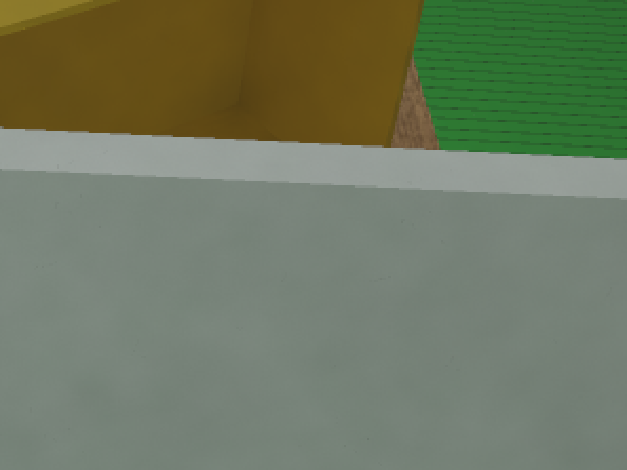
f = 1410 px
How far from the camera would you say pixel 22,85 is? 1.020 metres
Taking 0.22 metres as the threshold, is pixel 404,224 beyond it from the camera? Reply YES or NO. YES
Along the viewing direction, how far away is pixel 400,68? 1.026 metres
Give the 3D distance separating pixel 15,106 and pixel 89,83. 0.066 metres
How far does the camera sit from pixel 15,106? 1.028 metres
